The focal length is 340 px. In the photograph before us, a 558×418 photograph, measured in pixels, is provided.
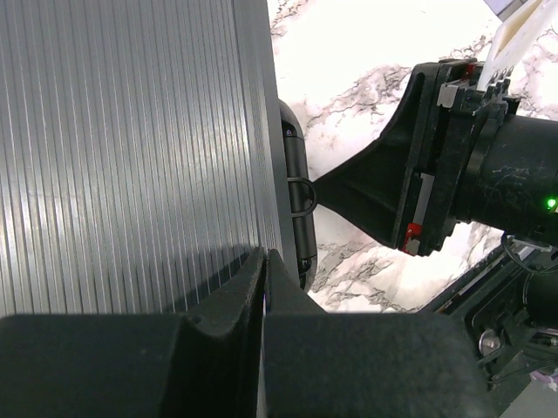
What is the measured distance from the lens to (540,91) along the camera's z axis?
40.6 centimetres

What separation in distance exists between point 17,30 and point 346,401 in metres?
0.14

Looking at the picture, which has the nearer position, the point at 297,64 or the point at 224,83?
the point at 224,83

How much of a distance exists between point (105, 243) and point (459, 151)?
150 mm

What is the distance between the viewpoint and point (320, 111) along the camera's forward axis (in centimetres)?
28.1

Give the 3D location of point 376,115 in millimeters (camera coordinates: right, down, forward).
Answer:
(84, -87, 304)

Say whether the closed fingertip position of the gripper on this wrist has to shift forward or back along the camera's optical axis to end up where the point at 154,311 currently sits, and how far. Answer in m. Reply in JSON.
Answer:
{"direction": "back", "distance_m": 0.019}

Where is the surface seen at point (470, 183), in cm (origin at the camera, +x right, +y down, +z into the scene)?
(8.8, -1.4, 15.9)

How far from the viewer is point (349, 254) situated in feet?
0.94

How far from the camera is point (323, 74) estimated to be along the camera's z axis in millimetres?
283

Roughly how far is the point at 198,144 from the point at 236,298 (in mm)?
77

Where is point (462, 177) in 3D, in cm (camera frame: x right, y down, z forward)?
(8.4, -1.7, 15.8)

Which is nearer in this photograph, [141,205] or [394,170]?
[141,205]

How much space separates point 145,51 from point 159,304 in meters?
0.10

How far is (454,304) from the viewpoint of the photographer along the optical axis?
33.8 cm

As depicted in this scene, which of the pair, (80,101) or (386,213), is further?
(386,213)

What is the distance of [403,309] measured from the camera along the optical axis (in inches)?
12.17

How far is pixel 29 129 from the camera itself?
114 millimetres

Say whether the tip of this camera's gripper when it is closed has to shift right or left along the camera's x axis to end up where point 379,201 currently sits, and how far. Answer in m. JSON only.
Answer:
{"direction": "right", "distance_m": 0.065}

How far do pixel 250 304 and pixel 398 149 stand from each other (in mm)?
132

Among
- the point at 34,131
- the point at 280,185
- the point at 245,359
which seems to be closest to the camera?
the point at 245,359

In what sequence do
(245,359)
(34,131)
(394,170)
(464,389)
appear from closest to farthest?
(464,389) < (245,359) < (34,131) < (394,170)

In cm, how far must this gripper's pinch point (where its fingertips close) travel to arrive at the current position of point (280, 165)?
4.5

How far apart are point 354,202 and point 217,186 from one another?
0.341 feet

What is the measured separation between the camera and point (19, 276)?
111 millimetres

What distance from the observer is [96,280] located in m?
0.12

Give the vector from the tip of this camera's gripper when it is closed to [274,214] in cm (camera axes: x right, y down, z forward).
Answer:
(0.3, -1.8, 0.7)
